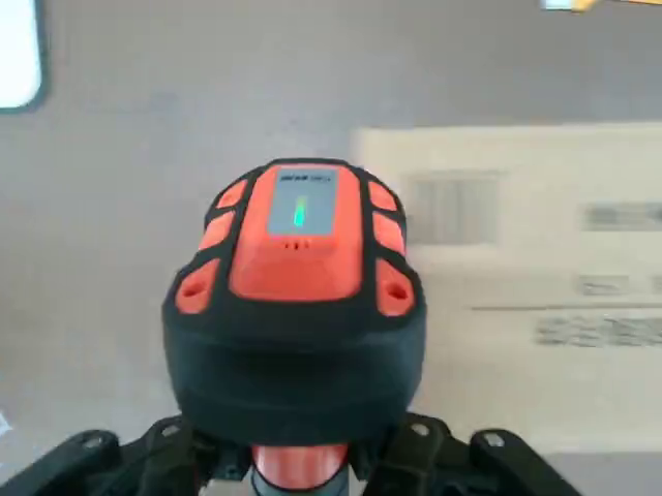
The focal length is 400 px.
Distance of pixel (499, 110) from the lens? 17.6 in
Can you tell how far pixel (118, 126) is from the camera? 18.4 in
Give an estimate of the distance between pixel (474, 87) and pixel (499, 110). 1.5 in
